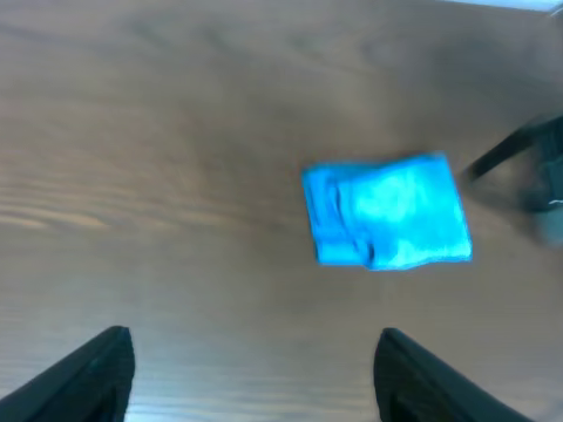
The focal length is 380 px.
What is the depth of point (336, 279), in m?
0.396
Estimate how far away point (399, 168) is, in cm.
40.0
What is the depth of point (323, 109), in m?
0.454
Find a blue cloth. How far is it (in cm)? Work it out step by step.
Location: (384, 206)
Edge pixels: (310, 221), (461, 207)
Span in pixels = sqrt((461 - 310)**2 + (221 - 207)**2) = 152 px
Actual span ~ 15.9 cm
Distance from the camera = focal length * actual span / span in pixels = 380 * 15.9 / 152 = 39.8 cm
